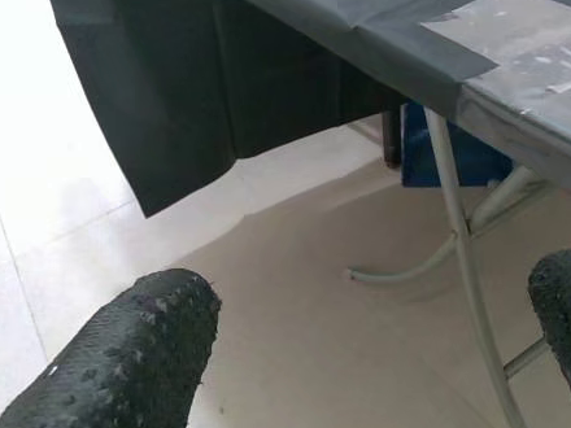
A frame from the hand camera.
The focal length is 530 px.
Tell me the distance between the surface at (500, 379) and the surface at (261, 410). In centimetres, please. 36.6 centimeters.
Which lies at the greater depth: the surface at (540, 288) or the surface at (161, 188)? The surface at (161, 188).
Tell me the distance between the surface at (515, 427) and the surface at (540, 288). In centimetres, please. 68.8 centimeters.
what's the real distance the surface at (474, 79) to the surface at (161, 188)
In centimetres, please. 76.5 centimeters.
